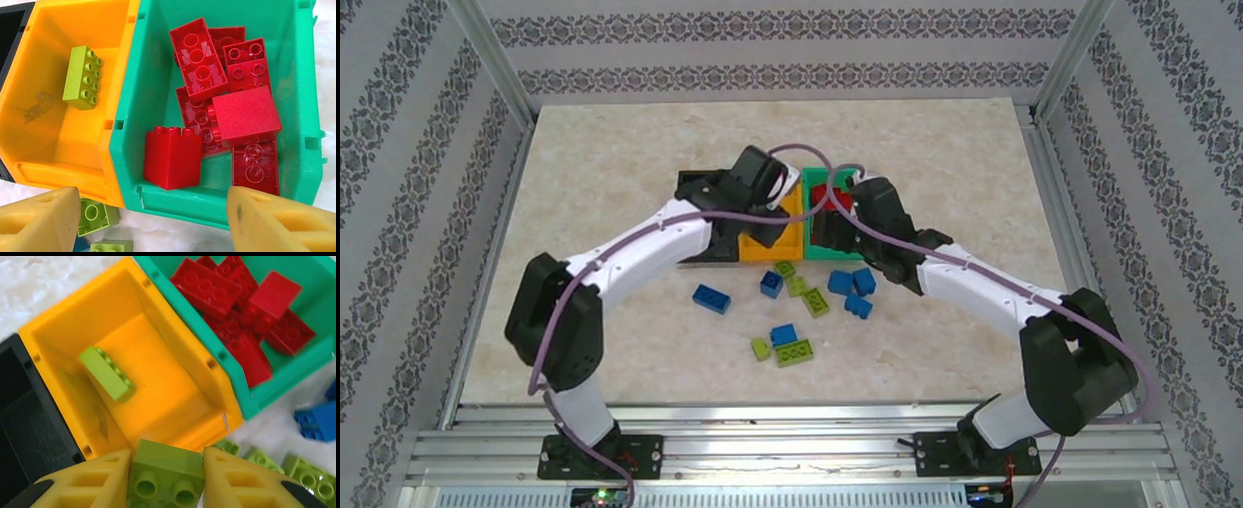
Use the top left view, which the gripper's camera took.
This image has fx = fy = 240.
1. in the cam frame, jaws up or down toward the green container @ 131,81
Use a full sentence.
Going by the hand-eye camera, the hand must shift toward the green container @ 131,81 up.
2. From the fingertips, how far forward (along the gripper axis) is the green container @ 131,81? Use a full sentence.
Moving straight along its axis, the tool tip reaches the level of the green container @ 131,81 after 9.4 cm.
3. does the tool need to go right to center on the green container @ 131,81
nope
